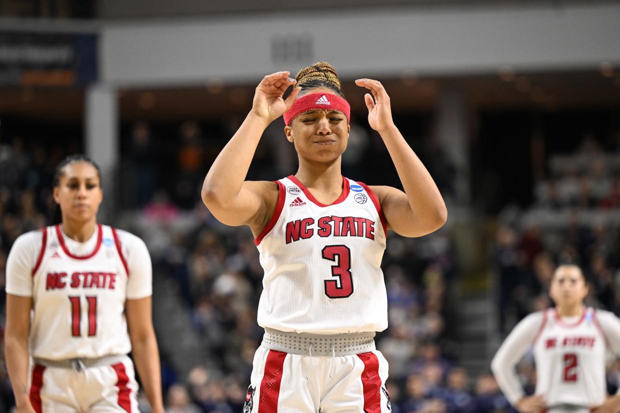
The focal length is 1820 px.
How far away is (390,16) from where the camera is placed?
3900 cm

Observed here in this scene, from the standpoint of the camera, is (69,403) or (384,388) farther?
(69,403)

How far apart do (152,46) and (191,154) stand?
11.2 feet

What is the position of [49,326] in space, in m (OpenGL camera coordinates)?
(-1.60, -0.74, -11.18)

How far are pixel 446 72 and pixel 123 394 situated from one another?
94.0ft

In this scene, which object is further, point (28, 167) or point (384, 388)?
point (28, 167)

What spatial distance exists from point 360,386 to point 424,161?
2842 centimetres

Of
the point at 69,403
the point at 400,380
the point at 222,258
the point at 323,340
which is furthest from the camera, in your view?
the point at 222,258

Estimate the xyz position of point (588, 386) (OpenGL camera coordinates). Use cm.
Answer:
(252, -163, -1648)

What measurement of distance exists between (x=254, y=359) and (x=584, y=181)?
30.2m

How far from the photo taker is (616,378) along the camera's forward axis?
25.5 meters

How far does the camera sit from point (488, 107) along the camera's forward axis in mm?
50687

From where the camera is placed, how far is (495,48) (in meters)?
38.3

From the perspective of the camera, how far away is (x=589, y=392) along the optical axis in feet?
54.1

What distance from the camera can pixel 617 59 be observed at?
37531mm

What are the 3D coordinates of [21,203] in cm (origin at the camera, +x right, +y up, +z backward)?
(-562, 6, -3547)

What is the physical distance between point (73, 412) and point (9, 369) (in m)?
0.46

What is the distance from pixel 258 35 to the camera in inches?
1563

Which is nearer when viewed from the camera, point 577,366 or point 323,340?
point 323,340

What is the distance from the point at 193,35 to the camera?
40.0m

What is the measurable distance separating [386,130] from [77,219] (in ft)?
12.3

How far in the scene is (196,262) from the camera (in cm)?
3366

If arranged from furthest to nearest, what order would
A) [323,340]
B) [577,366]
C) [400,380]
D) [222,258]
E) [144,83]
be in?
[144,83] > [222,258] > [400,380] > [577,366] > [323,340]
